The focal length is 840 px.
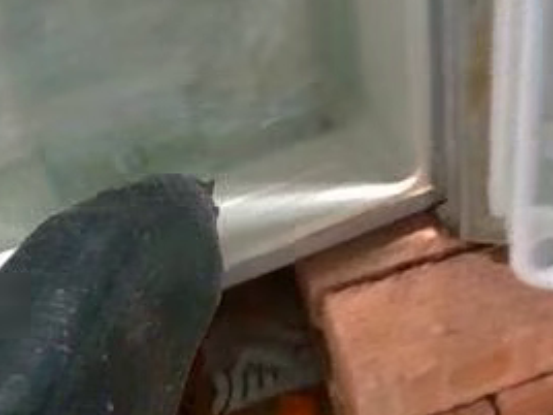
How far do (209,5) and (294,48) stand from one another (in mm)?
76

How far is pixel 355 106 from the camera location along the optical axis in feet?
2.16

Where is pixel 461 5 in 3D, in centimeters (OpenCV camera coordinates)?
(10.5, -11.6, 46.6)

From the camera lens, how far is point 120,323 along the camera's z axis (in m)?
0.07

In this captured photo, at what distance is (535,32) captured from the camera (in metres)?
0.38

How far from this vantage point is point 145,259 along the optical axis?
0.260ft

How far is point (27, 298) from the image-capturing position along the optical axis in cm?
7.1

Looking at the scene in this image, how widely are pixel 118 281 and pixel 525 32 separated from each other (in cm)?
34.3

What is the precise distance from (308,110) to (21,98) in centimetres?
20.4

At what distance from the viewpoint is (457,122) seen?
0.54 meters

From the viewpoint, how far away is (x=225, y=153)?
2.131 feet

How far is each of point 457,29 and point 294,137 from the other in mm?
207

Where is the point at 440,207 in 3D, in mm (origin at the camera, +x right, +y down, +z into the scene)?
(125, 0, 630)

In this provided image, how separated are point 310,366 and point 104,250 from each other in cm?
74.1

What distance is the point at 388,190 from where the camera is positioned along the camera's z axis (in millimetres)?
616

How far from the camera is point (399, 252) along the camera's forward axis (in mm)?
635

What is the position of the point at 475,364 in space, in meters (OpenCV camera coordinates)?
(0.140, 0.111, 0.581)
